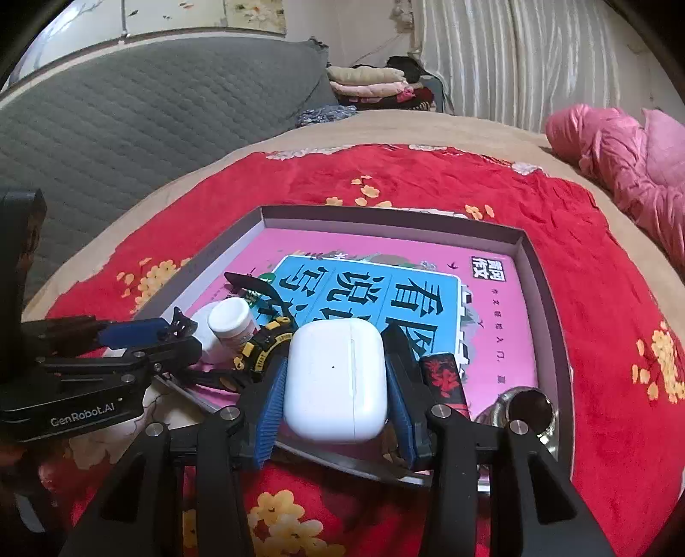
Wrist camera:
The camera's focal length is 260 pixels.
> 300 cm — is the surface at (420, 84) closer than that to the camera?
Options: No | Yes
Yes
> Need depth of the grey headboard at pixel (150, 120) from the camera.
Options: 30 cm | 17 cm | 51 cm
51 cm
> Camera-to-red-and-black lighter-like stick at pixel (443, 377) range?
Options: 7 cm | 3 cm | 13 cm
13 cm
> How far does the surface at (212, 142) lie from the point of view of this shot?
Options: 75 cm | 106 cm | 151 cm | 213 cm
75 cm
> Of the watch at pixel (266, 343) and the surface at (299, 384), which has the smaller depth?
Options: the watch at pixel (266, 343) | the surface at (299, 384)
the surface at (299, 384)
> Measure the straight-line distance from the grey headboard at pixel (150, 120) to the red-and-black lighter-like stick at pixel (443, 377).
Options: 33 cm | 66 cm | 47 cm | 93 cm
93 cm
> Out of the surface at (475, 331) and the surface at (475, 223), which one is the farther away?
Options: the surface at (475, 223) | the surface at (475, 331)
the surface at (475, 223)
